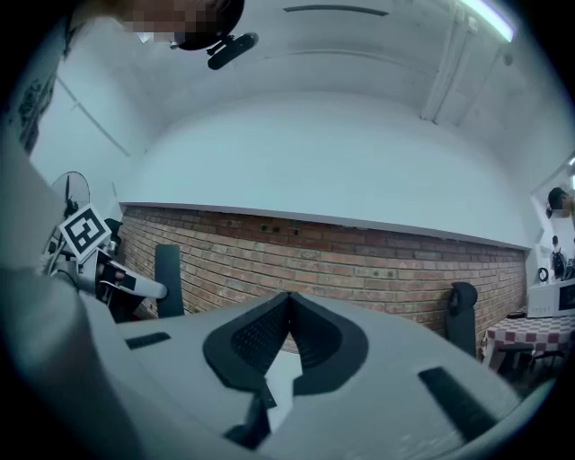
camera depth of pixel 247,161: 84.0 centimetres.
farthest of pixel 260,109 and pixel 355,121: Pixel 260,109.
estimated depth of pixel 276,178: 74.2 centimetres.
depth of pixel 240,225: 82.4 centimetres.
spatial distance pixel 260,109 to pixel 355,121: 96.8 centimetres.
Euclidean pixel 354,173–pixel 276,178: 43.7 centimetres.
